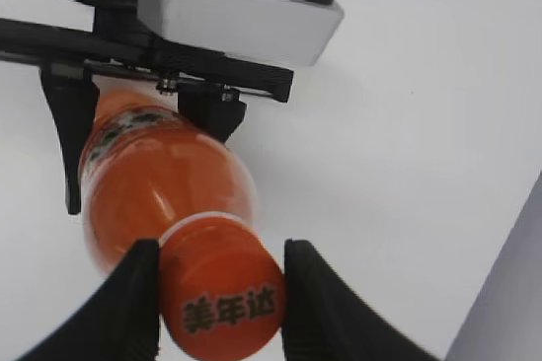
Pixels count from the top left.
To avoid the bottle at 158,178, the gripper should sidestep right.
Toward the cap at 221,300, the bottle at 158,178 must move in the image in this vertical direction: down.
